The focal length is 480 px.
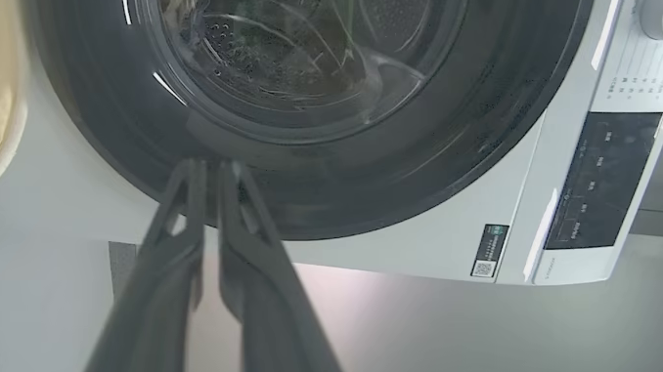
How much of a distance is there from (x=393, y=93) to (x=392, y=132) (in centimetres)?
3.6

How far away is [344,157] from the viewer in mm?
477

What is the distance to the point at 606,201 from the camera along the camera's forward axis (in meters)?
0.547

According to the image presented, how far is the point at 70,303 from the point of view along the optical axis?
1136 millimetres

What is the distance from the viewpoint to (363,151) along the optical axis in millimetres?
475

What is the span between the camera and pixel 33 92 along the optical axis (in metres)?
0.447

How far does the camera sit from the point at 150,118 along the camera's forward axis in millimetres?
446

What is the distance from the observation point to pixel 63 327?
1117 millimetres

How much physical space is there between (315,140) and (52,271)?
0.849m

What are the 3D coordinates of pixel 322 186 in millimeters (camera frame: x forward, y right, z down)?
(482, -11, 1)

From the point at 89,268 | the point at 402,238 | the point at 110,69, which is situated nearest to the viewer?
the point at 110,69

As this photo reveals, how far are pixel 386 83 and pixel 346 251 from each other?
0.179 meters

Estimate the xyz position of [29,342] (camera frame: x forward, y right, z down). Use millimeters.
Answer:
(952, -631, 339)

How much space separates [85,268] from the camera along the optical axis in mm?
1215

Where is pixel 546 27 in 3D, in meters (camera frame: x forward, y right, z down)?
(0.419, 0.172, -0.130)

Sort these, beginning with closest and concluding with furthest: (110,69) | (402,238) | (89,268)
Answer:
(110,69) < (402,238) < (89,268)

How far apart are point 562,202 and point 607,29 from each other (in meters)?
0.175

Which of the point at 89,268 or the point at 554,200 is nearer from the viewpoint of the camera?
the point at 554,200

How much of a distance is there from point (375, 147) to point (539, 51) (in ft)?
0.515

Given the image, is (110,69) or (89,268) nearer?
(110,69)

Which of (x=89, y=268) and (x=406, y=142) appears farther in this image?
(x=89, y=268)

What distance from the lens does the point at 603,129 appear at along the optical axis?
50.8cm

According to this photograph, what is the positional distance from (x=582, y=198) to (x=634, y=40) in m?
0.161
